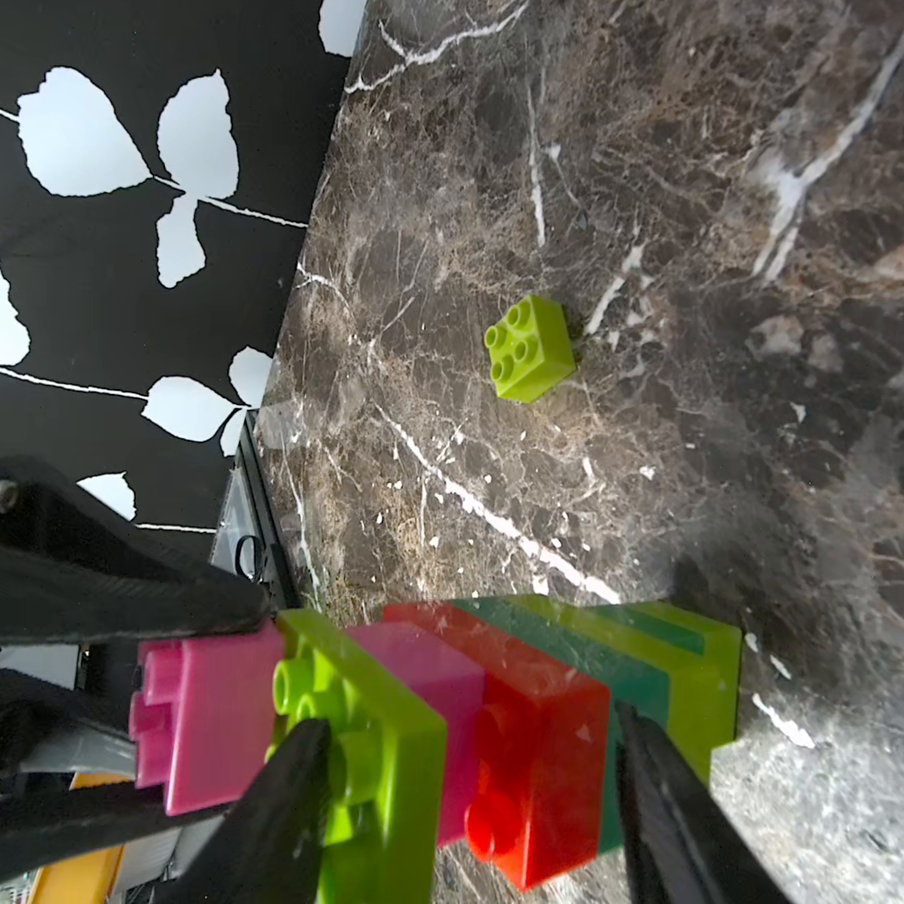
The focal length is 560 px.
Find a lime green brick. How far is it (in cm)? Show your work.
Location: (529, 357)
Edges: (517, 304), (539, 397)
Apparent size = sqrt((539 - 517)**2 + (397 - 304)**2) = 96 px
Real size ~ 3.9 cm
Depth = focal length * real size / apparent size = 560 * 3.9 / 96 = 22.8 cm
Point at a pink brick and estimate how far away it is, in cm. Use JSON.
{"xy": [423, 663], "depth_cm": 11.7}
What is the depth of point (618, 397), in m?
0.216
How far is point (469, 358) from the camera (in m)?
0.303
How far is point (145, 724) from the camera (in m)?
0.113
